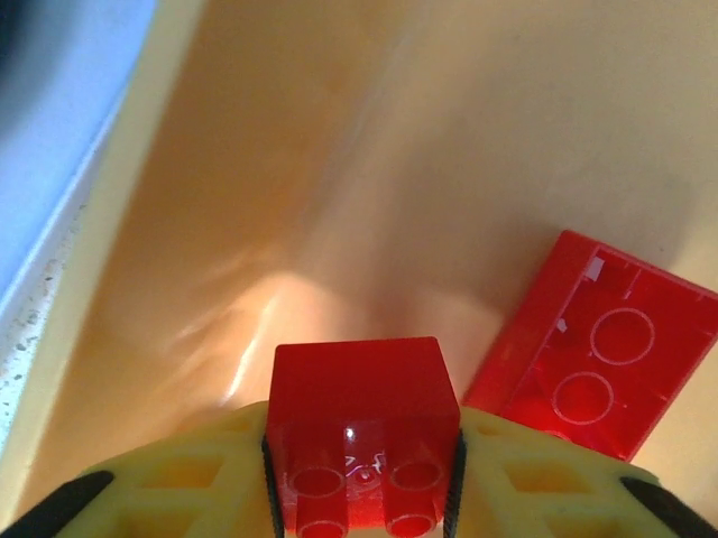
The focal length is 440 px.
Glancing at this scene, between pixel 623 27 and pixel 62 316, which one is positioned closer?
pixel 62 316

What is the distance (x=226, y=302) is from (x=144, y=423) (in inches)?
1.28

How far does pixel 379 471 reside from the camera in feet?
0.248

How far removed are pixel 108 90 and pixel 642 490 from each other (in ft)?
0.472

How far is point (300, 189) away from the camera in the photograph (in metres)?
0.107

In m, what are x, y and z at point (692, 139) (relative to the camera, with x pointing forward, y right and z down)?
(0.101, 0.078, -0.030)

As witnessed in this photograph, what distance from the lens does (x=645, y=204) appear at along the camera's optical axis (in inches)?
4.16

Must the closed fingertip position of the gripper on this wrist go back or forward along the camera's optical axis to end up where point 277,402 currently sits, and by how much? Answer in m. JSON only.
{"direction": "back", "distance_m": 0.020}

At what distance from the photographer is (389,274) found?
0.118 metres

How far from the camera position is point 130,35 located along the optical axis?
0.113 m

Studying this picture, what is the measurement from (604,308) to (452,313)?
0.038 metres

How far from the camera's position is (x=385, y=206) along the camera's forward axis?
114 millimetres

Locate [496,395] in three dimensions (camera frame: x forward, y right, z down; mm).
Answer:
(104, 33, 30)

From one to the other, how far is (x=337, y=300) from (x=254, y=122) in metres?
0.059

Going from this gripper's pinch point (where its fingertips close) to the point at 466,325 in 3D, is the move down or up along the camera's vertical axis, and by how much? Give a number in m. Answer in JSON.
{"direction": "up", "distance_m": 0.019}

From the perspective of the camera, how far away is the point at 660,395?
9.2 cm

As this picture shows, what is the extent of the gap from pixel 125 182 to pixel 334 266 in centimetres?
6.8

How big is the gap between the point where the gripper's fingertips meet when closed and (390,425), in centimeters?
2.4

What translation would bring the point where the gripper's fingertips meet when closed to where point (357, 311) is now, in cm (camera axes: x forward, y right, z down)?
(2.8, -0.2, -2.2)

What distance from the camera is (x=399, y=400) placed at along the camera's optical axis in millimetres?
73

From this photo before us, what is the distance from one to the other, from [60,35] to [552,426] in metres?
0.155

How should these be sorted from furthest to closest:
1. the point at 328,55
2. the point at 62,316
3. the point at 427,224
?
1. the point at 427,224
2. the point at 328,55
3. the point at 62,316

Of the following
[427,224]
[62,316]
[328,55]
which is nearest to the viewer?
[62,316]

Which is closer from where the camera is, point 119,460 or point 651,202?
point 119,460

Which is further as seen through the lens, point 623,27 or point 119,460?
point 623,27

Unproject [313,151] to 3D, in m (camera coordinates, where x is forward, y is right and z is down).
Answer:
(0.104, -0.011, -0.028)

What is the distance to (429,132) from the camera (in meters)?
0.108
